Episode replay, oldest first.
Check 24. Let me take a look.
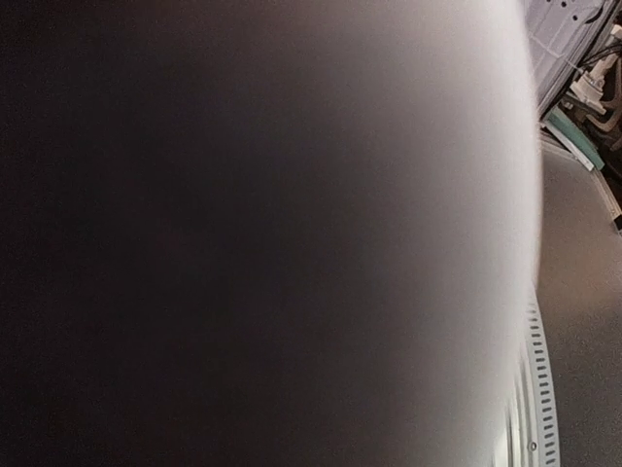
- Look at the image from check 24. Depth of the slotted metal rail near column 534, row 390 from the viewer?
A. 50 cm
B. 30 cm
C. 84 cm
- B.
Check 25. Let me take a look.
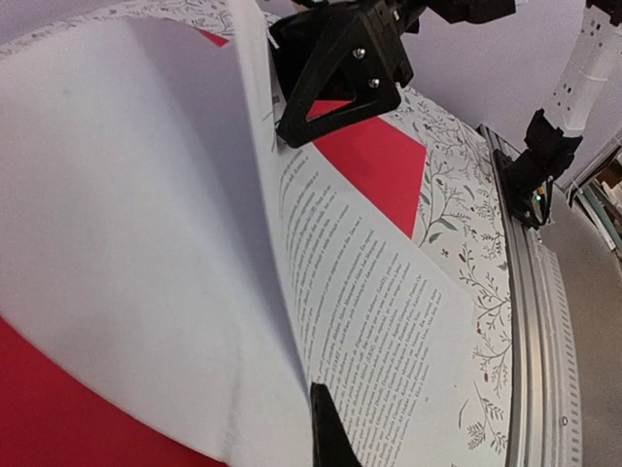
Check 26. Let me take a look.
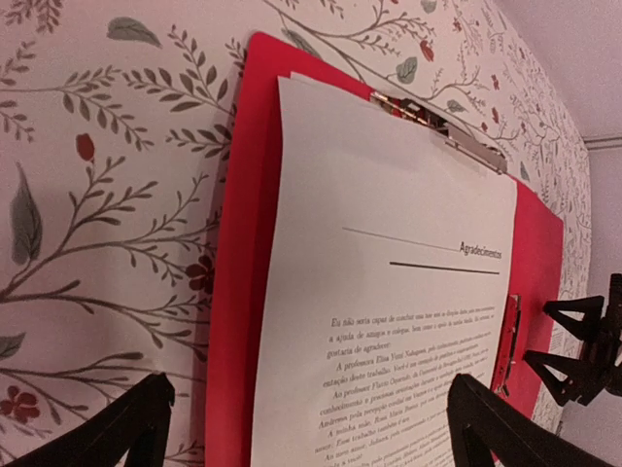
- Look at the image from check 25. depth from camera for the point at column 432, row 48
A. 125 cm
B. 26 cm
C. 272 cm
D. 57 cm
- D.
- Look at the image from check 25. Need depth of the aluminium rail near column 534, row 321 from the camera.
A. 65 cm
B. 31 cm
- B.
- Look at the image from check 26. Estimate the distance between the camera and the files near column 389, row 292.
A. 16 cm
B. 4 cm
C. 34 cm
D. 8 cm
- A.
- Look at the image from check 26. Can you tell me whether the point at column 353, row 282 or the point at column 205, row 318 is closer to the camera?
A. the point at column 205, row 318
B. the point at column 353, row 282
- A.
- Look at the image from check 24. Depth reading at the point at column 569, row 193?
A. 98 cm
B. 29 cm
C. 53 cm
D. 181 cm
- C.
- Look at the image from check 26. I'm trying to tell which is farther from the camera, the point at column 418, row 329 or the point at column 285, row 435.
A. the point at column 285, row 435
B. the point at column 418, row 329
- B.
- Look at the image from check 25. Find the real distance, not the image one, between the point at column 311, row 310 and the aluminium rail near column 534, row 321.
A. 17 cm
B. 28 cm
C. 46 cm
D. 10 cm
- B.
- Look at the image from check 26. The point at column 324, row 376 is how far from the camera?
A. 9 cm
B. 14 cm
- B.
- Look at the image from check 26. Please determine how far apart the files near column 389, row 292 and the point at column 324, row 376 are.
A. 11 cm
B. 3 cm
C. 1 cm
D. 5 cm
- D.
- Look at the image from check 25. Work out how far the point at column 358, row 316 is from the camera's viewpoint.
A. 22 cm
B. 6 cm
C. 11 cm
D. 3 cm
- A.
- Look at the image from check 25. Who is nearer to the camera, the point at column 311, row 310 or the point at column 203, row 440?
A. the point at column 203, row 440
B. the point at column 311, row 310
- A.
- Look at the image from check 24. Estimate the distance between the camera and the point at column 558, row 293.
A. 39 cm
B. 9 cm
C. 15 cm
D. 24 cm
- A.
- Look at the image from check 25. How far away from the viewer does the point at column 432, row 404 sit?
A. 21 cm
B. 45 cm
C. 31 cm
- A.
